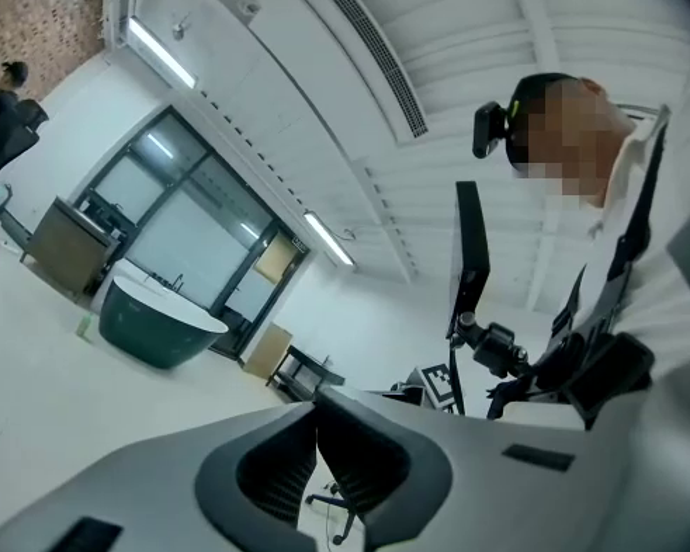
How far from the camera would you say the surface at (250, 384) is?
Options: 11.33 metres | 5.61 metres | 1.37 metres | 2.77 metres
2.77 metres

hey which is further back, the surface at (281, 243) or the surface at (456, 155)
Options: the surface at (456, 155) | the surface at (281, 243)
the surface at (281, 243)

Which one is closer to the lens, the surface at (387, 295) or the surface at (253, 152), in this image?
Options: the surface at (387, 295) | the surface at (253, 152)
the surface at (253, 152)

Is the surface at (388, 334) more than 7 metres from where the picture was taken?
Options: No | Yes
No

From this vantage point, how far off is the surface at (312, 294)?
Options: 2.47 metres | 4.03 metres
4.03 metres

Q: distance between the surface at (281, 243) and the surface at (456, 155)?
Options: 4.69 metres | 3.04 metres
3.04 metres

